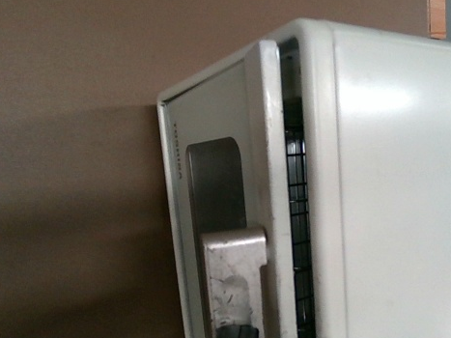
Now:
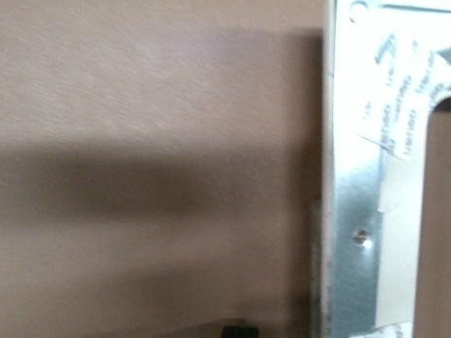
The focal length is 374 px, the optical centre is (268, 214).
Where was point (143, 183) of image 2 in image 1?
out of view
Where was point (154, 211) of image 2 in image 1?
out of view
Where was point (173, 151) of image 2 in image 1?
out of view
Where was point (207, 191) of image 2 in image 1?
out of view
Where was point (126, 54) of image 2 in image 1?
out of view
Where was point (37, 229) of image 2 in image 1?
out of view
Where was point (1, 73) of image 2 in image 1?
out of view
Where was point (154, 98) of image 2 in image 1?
out of view
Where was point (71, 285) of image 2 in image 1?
out of view
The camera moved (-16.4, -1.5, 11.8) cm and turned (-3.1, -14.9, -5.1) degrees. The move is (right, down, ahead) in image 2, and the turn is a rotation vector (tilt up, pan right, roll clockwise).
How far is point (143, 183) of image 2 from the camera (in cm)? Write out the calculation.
In image 1: out of view, so can't triangulate
Estimated depth ≈ 14.1 cm
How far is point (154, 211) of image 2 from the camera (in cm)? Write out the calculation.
In image 1: out of view, so can't triangulate
Estimated depth ≈ 14.5 cm
